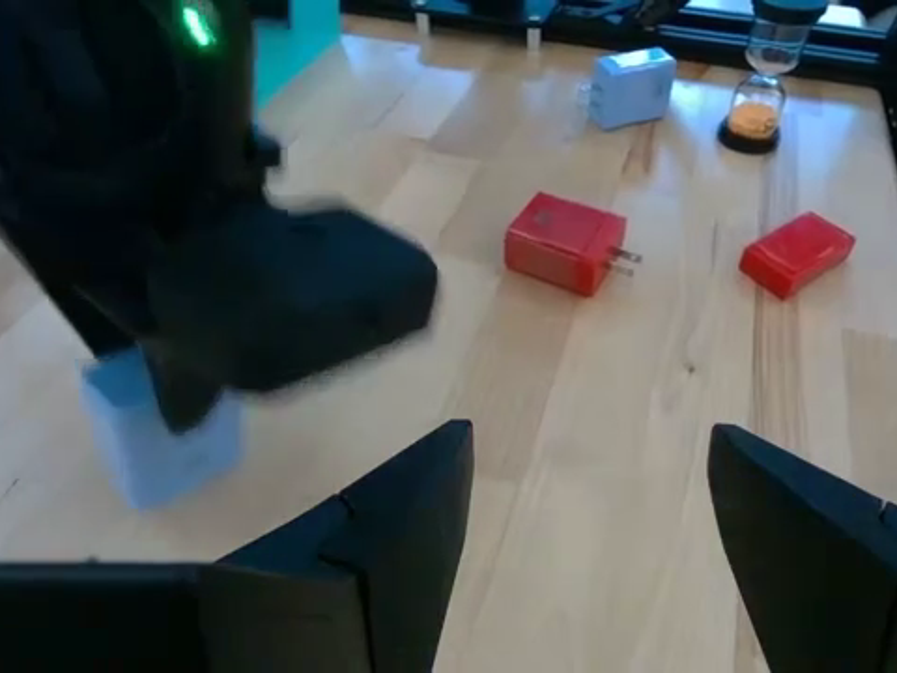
A horizontal line sweeps down the photo from the top edge. Which of the pale blue block at <636, 73> or the red charger block at <567, 236> does it touch first? -> the pale blue block
If a robot asked for the leftmost of the red plug-in block at <808, 245> and the pale blue block at <636, 73> picked the red plug-in block at <808, 245>, did it make a mistake? -> yes
If the camera wanted to lean toward the pale blue block at <636, 73>, which way would it lean, right or left? -> right
After turning the picture upside down, would the pale blue block at <636, 73> end up nearer the bottom edge than the red plug-in block at <808, 245>? -> yes
